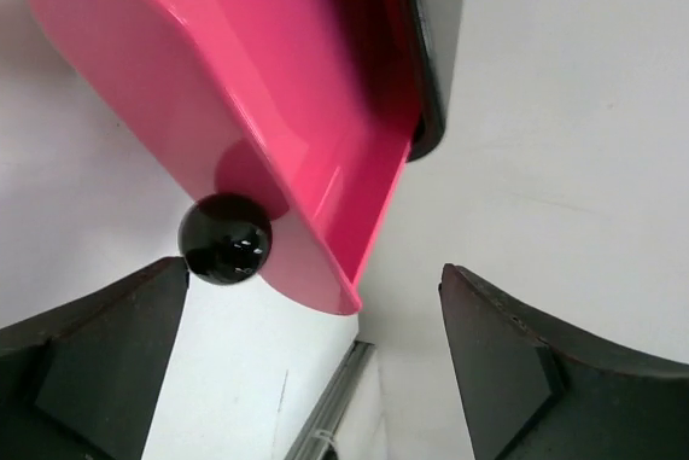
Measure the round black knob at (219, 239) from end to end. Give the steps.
Real span: about 3.0 cm
Opposite edges: (179, 239), (272, 239)
Span in the image = 272 - 179 = 93 px
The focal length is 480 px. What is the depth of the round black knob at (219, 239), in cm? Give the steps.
Distance = focal length * real span / span in the image = 480 * 3.0 / 93 = 15.5 cm
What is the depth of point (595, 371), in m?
0.07
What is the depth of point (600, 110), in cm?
53.3
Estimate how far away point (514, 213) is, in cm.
60.9
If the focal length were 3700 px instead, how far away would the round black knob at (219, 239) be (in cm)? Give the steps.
Distance = focal length * real span / span in the image = 3700 * 3.0 / 93 = 119.4 cm
